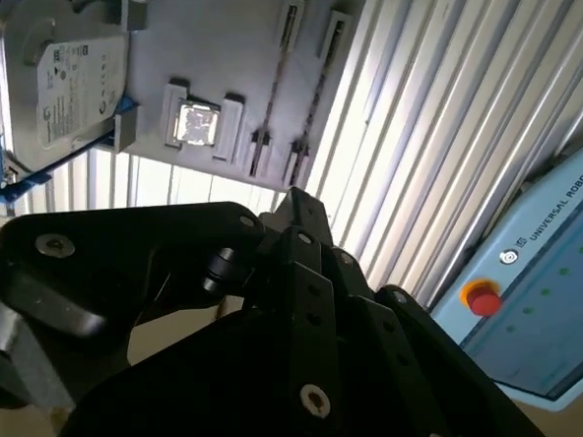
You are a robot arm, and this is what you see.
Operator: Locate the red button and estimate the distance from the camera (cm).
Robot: x=483, y=300, 38 cm
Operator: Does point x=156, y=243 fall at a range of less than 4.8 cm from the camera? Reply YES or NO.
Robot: NO.
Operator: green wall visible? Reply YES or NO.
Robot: NO.
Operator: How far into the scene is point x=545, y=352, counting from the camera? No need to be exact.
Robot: I'd say 44 cm.
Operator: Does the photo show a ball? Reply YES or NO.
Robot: NO.
